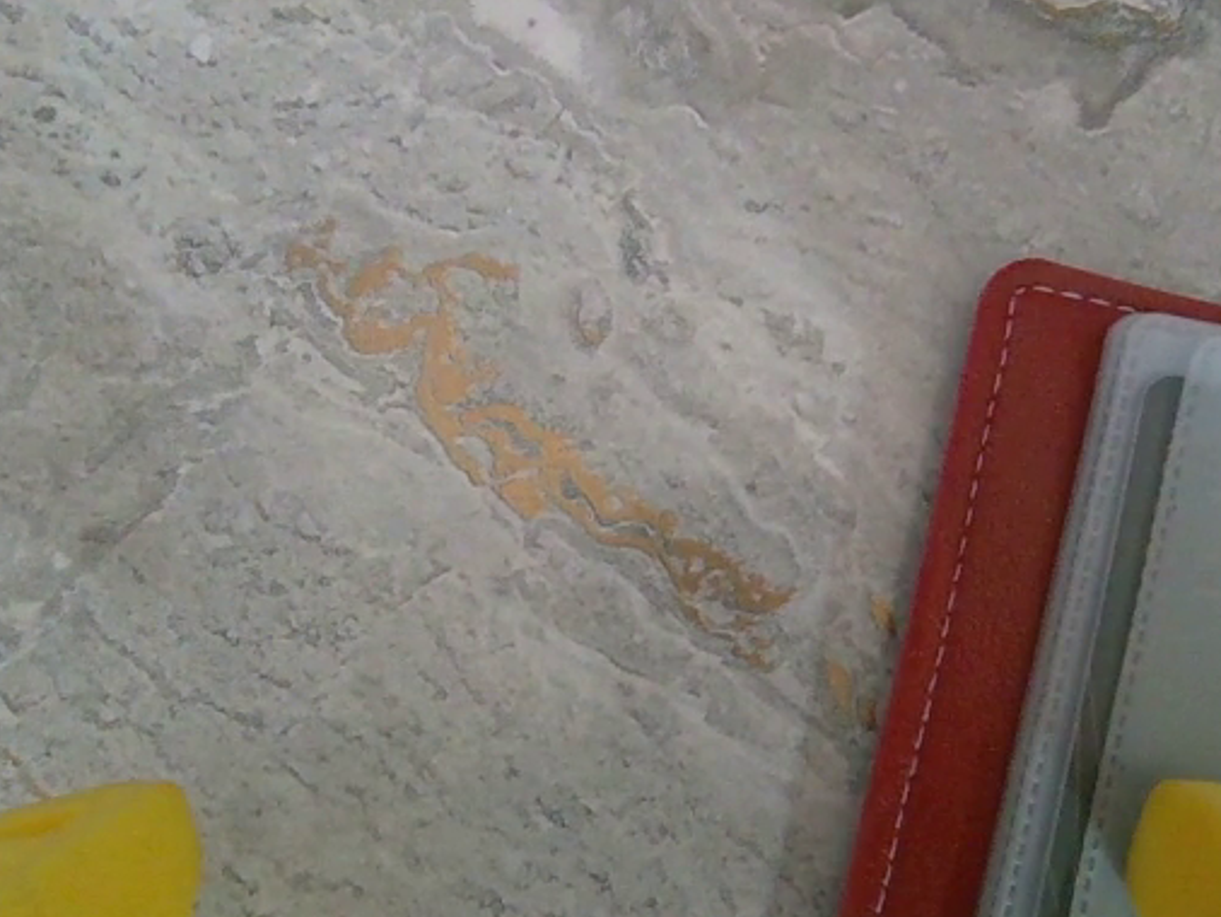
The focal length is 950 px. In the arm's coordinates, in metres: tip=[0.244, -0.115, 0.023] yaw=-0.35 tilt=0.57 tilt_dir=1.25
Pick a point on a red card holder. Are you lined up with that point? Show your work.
Red card holder: at (1043, 312)
Spot straight below the gripper: (666, 811)
Offset right in the image ≈ 0.044 m
Offset up in the image ≈ 0.055 m
Image right, in the arm's axes = (cos(yaw), sin(yaw)) = (cos(-0.35), sin(-0.35)) = (0.939, -0.343)
Image up, in the arm's axes = (-sin(yaw), cos(yaw)) = (0.343, 0.939)
Move = offset right · image right + offset up · image up = 0.044 · (0.939, -0.343) + 0.055 · (0.343, 0.939) = (0.060, 0.037) m
New position = tip + move = (0.244, -0.115) + (0.060, 0.037) = (0.304, -0.078) m
Distance to move = √(0.060² + 0.037²) = 0.070 m
Lined up (within 0.02 m)? 0.070 ≥ 0.02, so no
